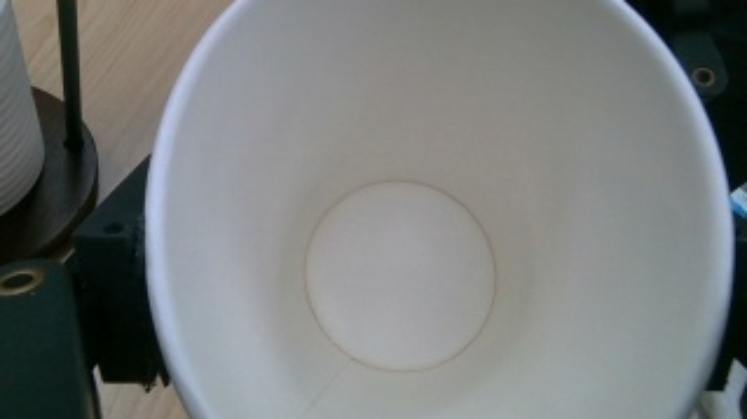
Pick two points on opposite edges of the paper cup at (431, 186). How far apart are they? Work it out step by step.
Physical size ≈ 7.3 cm
Opposite edges: (148, 186), (724, 186)
Size in the image = 724 − 148 = 576 px
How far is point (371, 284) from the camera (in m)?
0.11
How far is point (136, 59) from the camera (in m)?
0.29
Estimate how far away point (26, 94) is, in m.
0.19
